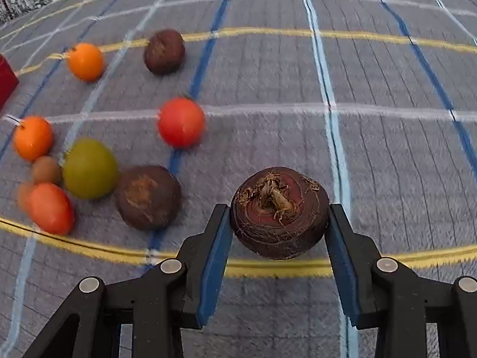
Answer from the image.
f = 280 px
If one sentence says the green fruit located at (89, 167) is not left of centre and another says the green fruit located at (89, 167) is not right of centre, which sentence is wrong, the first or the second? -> the first
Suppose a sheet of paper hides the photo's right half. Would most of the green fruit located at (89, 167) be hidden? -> no
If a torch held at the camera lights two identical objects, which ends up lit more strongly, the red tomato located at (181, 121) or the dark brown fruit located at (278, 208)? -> the dark brown fruit
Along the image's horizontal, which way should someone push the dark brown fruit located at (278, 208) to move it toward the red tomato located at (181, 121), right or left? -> left
